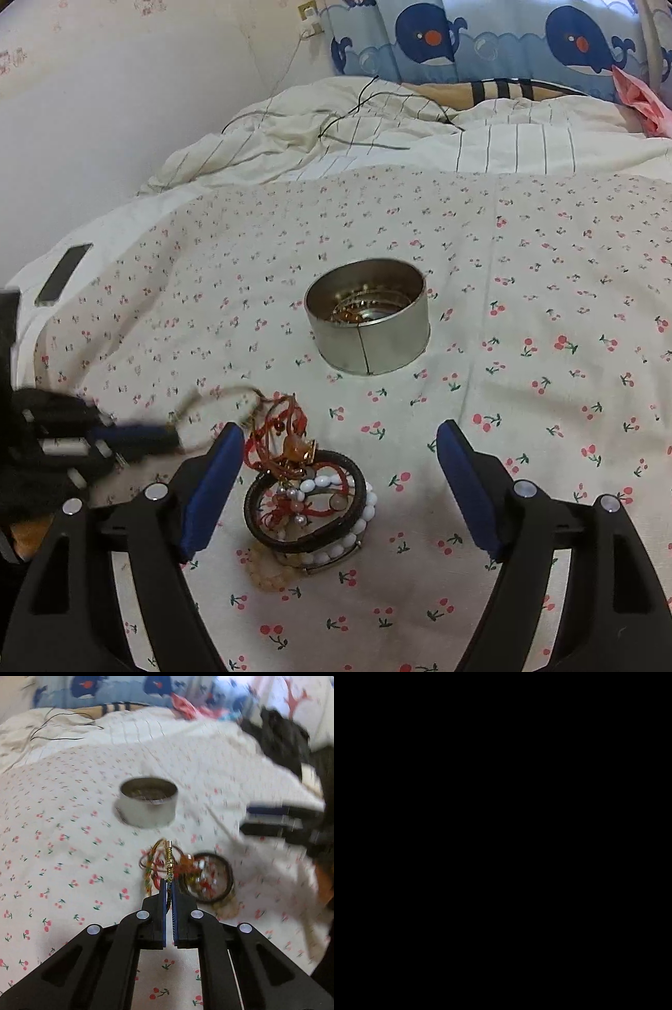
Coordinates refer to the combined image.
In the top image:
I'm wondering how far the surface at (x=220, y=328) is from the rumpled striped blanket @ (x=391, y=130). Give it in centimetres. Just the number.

66.1

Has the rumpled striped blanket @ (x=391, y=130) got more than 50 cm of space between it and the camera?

yes

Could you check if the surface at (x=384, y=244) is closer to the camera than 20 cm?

no

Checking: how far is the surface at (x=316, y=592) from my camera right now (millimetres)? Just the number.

136

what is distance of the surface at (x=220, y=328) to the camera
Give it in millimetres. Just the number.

341

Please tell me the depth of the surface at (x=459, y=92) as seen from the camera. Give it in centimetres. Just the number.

65.8

